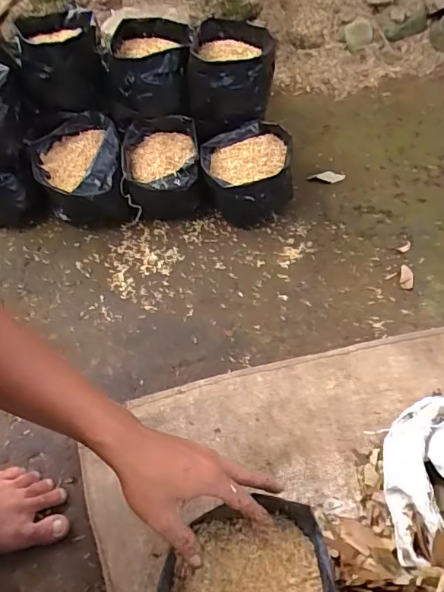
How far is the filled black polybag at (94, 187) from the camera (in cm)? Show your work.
Opposite edges: (69, 115), (92, 225)
Physical size ≈ 20.1 cm
Apparent size = √((92 − 69)² + (225 − 115)²) = 112 px
Focal length ≈ 470 px
Distance from the camera = focal length × physical size ÷ apparent size = 470 × 20.1 ÷ 112 = 84.3 cm
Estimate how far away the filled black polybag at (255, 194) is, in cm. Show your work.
Opposite edges: (247, 123), (247, 227)
Physical size ≈ 19.3 cm
Apparent size = 227 − 123 = 104 px
Distance from the camera = focal length × physical size ÷ apparent size = 470 × 19.3 ÷ 104 = 87.2 cm
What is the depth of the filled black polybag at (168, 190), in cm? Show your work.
Opposite edges: (162, 116), (162, 220)
Physical size ≈ 19.2 cm
Apparent size = 220 − 116 = 104 px
Distance from the camera = focal length × physical size ÷ apparent size = 470 × 19.2 ÷ 104 = 86.8 cm
